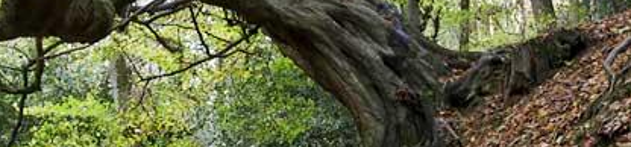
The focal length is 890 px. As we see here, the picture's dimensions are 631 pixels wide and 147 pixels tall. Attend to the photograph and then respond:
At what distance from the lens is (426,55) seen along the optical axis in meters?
7.40

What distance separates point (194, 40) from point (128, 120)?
129 inches

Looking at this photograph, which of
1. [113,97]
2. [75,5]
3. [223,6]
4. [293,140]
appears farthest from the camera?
[113,97]

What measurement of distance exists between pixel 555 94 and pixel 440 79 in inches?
56.1

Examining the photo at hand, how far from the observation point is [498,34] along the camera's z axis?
17.9 metres

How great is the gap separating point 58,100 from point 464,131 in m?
8.40

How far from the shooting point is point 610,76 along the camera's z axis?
5.00m

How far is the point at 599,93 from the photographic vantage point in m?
5.01

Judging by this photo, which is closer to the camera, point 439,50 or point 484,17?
point 439,50

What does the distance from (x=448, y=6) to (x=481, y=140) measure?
6.54 meters

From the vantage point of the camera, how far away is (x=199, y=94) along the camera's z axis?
11943mm

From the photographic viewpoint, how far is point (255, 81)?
1121 centimetres

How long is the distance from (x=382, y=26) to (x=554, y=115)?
2205 mm

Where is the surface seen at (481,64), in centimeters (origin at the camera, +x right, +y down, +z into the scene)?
(132, -7, 711)

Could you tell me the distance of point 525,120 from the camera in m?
5.79

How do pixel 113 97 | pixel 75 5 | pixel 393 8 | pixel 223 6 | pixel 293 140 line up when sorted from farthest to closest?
pixel 113 97, pixel 293 140, pixel 393 8, pixel 223 6, pixel 75 5

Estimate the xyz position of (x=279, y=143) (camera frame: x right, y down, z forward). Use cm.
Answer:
(-45, 88, 1122)

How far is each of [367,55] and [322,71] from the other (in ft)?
1.33

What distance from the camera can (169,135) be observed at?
10.7 metres

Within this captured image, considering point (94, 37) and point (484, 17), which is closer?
point (94, 37)

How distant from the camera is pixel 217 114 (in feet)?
37.9

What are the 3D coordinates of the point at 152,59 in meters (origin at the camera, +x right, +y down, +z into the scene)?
(-1.89, -0.16, 10.27)

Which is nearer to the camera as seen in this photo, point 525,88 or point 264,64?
point 525,88
